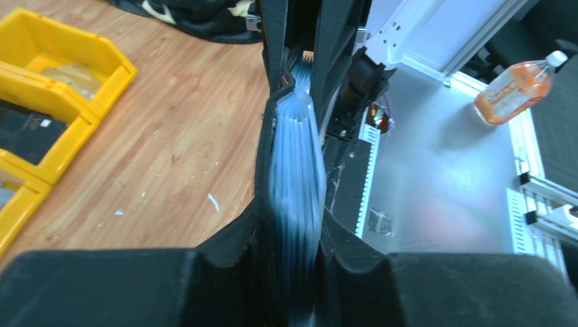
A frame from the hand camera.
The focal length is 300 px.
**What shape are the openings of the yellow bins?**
Roughly rectangular

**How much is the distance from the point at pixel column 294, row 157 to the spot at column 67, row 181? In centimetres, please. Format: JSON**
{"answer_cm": 48.3}

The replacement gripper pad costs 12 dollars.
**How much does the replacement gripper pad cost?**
12 dollars

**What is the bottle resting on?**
The bottle is lying on the grey surface.

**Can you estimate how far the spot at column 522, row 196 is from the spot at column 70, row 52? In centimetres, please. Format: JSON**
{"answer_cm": 98.8}

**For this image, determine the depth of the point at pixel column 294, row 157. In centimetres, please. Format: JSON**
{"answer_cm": 8.1}

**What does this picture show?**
A close view past a dark gripper with something blue and streaky between its jaws, above a wood-look surface and a grey surface with various items around.

